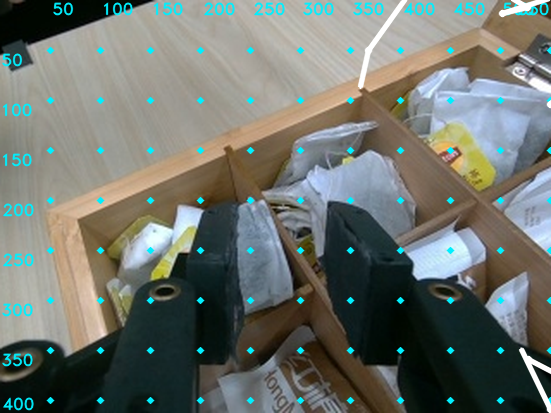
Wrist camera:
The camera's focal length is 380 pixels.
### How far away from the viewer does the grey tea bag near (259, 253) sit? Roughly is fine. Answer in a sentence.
The distance from the camera to the grey tea bag near (259, 253) is 12 cm.

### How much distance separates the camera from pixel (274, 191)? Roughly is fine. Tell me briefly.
In camera coordinates, pixel (274, 191) has a depth of 17 cm.

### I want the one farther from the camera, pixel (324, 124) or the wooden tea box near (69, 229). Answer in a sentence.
Depth comparison of pixel (324, 124) and the wooden tea box near (69, 229): the farther is pixel (324, 124).

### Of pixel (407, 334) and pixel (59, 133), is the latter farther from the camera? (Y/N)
Y

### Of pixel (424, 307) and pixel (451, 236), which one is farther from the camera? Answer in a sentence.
When pixel (451, 236) and pixel (424, 307) are compared by camera distance, the farther is pixel (451, 236).

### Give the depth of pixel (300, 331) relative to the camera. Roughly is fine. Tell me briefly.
The camera is separated from pixel (300, 331) by 15 cm.

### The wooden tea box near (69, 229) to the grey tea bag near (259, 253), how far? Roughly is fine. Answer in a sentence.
The straight-line distance between the wooden tea box near (69, 229) and the grey tea bag near (259, 253) is 8 cm.

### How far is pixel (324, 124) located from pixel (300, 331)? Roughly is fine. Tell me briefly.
Straight-line distance, pixel (324, 124) to pixel (300, 331): 9 cm.

